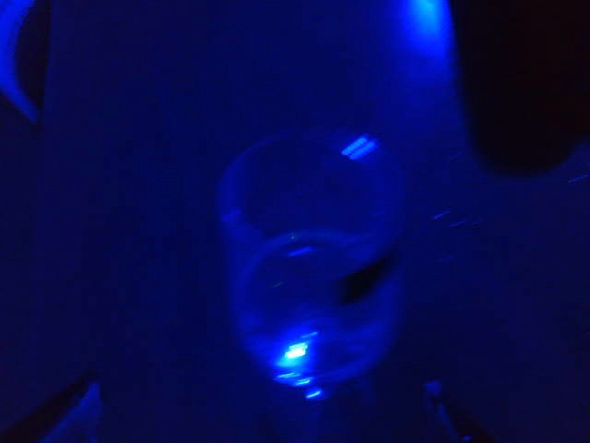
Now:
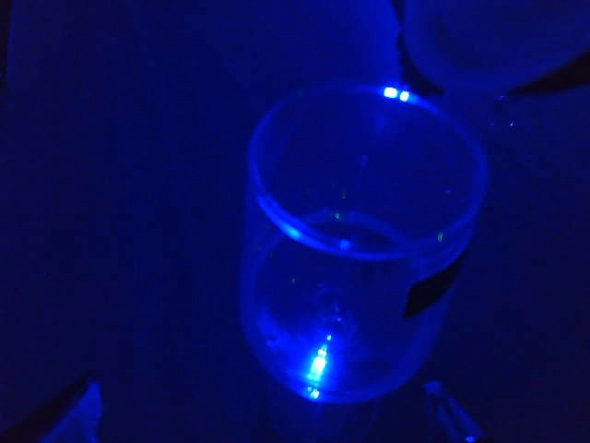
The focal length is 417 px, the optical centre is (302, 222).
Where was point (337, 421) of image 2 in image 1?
[332, 421]
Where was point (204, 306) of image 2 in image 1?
[214, 319]
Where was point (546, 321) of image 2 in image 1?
[528, 330]
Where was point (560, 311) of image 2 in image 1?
[542, 321]
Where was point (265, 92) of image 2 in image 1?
[272, 126]
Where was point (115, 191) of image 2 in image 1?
[139, 218]
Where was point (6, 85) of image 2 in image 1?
[44, 126]
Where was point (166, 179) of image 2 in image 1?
[183, 207]
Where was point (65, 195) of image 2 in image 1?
[95, 223]
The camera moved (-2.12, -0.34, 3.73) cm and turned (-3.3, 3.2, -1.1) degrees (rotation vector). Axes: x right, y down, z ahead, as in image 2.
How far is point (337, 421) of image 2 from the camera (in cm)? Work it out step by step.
Match in image 1: (332, 421)
Lens distortion: small
With the camera's turn undone = (332, 421) rotated by (3.3, -3.2, 1.1) degrees = (305, 392)
Parallax in x = 305 − 337 = -32 px
Pixels from centre = 305 − 302 = 3 px
Depth = (focal length × move right − pixels from centre × move ahead) ÷ parallax = (417 × (-2.12) − 3 × 3.73) ÷ (-32) = (-884.04 − 11.19) ÷ (-32) = -895.23 ÷ (-32) = 28.0 cm
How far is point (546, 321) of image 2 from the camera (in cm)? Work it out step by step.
Match in image 1: (528, 330)
Lens distortion: small
With the camera's turn undone = (528, 330) rotated by (3.3, -3.2, 1.1) degrees = (494, 306)
Parallax in x = 494 − 546 = -52 px
Pixels from centre = 494 − 302 = 192 px
Depth = (focal length × move right − pixels from centre × move ahead) ÷ parallax = (417 × (-2.12) − 192 × 3.73) ÷ (-52) = (-884.04 − 716.16) ÷ (-52) = -1600.2 ÷ (-52) = 30.8 cm
